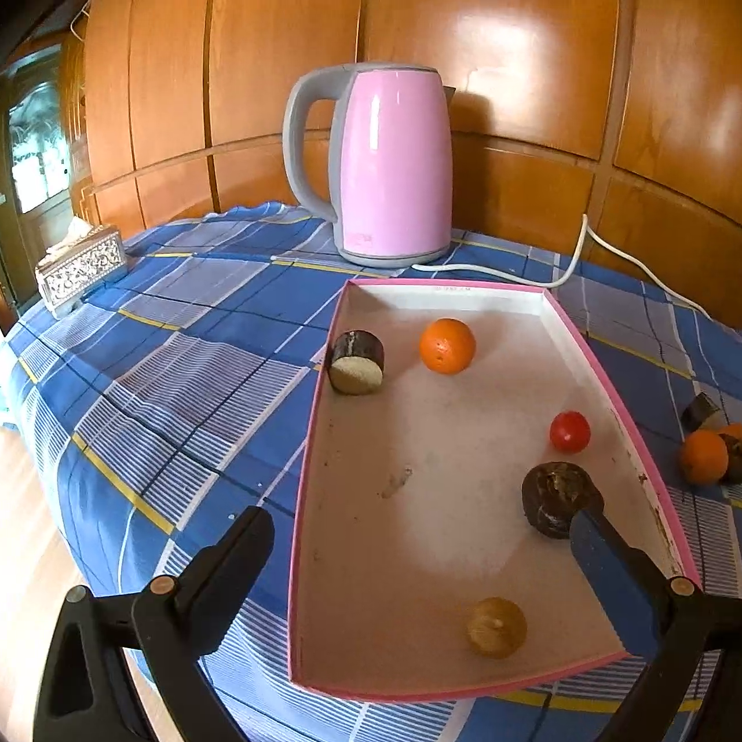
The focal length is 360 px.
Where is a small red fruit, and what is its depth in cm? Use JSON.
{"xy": [569, 430], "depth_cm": 19.5}
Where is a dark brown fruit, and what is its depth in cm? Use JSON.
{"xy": [557, 496], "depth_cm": 15.9}
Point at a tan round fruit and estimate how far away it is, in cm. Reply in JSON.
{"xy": [496, 628], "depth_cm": 11.6}
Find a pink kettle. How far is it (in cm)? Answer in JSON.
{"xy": [392, 162], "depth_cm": 29.8}
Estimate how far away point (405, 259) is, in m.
0.373
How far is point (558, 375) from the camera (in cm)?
25.7
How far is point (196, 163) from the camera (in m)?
0.537
